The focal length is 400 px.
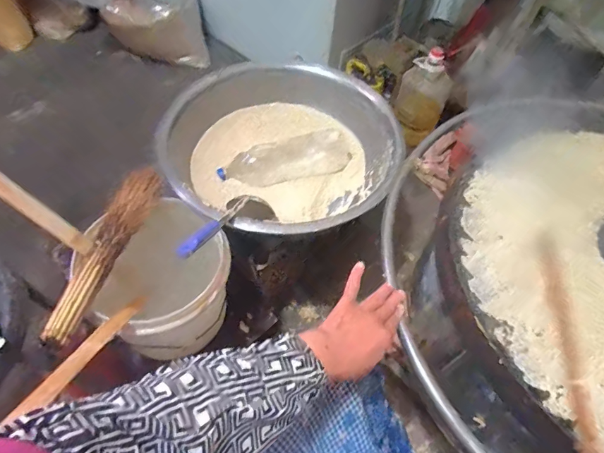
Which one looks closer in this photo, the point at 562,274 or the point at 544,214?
the point at 562,274

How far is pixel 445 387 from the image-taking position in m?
0.653

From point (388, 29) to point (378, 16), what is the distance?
0.063 meters

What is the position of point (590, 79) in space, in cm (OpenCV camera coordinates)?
(84.9, -43.4, 112.0)

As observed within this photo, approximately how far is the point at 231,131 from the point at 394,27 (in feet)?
2.531

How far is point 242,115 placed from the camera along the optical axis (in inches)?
40.84

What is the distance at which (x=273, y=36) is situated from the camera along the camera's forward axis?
6.154 ft

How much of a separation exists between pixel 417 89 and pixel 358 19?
1.030ft

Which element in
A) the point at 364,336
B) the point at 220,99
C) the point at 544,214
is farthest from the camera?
the point at 220,99

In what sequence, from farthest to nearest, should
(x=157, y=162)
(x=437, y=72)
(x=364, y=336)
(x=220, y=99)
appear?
(x=437, y=72) → (x=220, y=99) → (x=157, y=162) → (x=364, y=336)

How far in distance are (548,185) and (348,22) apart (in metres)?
0.955

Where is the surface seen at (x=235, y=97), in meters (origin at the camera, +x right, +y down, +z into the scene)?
(-0.172, -0.334, 1.024)

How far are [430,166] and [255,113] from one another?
1.744 ft

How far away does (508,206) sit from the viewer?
1.996 feet

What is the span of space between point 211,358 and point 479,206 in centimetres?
45.6

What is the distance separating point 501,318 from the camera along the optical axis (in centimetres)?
51.0

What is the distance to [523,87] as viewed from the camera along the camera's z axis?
3.938 ft

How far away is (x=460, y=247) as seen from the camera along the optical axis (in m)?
0.566

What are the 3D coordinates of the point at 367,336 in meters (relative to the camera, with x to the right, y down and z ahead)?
(0.077, 0.127, 0.463)

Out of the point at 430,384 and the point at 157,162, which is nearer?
the point at 430,384

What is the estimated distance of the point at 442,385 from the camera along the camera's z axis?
65.9 cm

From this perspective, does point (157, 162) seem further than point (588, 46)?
No

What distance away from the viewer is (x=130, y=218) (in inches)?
28.16
